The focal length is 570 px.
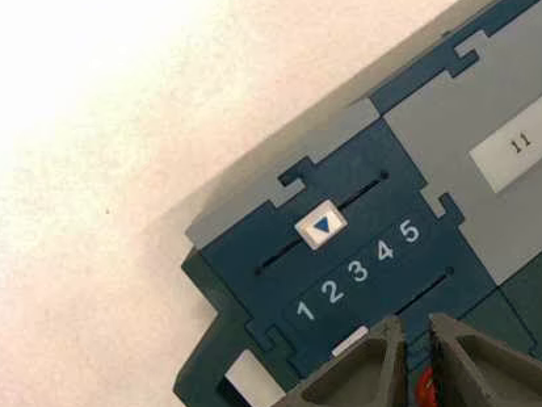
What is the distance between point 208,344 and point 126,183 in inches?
4.74

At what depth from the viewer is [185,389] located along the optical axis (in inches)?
10.18

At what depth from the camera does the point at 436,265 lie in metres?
0.261

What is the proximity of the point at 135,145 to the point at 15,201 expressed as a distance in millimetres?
70

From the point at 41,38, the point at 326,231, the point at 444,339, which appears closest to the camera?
the point at 444,339

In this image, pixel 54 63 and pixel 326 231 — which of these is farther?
pixel 54 63

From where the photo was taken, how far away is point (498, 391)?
8.6 centimetres

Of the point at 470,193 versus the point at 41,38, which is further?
the point at 41,38

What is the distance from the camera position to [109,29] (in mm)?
333

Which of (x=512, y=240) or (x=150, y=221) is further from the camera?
(x=150, y=221)

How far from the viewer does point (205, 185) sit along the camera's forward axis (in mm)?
341

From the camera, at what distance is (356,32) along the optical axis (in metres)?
0.339

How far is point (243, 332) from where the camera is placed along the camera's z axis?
0.259m

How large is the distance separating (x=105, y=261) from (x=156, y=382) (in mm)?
77

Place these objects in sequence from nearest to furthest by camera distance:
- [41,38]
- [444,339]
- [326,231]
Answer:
[444,339]
[326,231]
[41,38]

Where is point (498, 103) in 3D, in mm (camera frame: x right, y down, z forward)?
(107, -48, 258)

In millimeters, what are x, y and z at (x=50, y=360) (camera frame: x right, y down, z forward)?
(-122, 90, 344)

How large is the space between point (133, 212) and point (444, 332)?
25.1 cm

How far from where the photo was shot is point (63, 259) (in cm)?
34.0

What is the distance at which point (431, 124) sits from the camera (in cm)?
25.7

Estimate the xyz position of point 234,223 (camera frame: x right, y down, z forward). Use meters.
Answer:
(-0.015, 0.009, 0.255)

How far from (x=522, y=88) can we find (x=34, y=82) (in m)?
0.254

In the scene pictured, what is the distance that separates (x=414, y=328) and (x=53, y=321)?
0.670ft
